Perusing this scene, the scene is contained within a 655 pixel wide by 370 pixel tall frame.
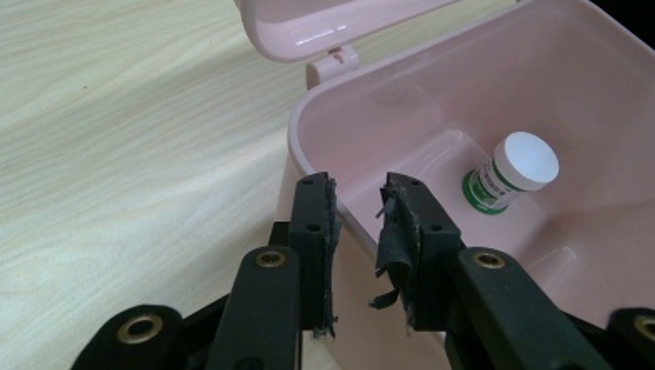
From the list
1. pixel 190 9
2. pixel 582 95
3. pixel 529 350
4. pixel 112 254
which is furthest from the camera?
pixel 190 9

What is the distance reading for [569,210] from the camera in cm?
27.5

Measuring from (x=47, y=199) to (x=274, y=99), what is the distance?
16.3 centimetres

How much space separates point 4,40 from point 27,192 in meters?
0.128

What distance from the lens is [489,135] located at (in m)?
0.297

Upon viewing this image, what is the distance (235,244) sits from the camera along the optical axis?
0.223 meters

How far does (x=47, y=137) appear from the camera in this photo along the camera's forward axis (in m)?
0.228

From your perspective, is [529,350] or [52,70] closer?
[529,350]

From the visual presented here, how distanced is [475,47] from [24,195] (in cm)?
27.0

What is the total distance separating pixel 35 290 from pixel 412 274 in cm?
20.5

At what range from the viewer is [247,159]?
254mm

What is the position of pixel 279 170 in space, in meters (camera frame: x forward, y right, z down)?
(0.256, -0.034, -0.010)

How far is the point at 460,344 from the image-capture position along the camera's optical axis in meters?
0.073

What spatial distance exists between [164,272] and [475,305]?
7.38 inches

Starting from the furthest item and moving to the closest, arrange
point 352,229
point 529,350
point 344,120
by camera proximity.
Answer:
point 344,120 > point 352,229 > point 529,350

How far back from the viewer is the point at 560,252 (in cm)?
27.7

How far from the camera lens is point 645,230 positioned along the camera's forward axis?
0.237 metres

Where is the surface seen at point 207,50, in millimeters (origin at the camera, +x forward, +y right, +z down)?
(295, -98, -110)

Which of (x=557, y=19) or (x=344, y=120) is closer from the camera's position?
(x=344, y=120)

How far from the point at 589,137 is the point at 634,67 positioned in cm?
5.0

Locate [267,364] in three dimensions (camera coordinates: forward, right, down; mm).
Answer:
(49, -8, 24)

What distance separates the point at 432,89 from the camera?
8.25 inches
